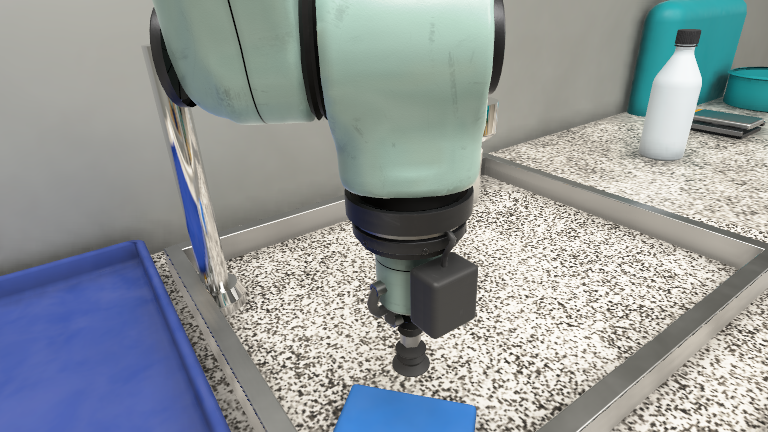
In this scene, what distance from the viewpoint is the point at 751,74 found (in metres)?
1.221

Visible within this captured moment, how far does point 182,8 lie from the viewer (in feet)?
0.563

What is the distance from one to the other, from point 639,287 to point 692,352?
0.105m

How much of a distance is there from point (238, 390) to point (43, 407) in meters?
0.158

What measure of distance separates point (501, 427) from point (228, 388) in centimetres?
22.4

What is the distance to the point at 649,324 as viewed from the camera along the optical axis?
1.446ft

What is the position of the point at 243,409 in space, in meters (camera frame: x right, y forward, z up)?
(-0.112, 0.367, -0.155)

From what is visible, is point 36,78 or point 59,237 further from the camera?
point 59,237

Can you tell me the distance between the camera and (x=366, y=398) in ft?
1.174

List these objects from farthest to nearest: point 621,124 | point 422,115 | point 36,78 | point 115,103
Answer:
point 621,124 → point 115,103 → point 36,78 → point 422,115

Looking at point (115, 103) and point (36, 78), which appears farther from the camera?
point (115, 103)

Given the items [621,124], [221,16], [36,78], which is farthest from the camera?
[621,124]

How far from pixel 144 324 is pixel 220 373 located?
0.112 m

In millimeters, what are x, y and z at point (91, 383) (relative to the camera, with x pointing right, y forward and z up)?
(-247, 388, -141)

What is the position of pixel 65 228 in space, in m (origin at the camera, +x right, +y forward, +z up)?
(-0.368, 0.531, -0.014)

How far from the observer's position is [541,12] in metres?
0.864

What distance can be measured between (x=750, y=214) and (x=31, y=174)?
0.900 metres

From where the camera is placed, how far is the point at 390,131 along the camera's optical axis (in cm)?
20.4

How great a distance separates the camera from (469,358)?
0.409 m

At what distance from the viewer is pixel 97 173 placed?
53.0 centimetres

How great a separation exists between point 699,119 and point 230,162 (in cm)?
97.1

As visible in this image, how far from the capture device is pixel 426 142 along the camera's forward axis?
0.681ft
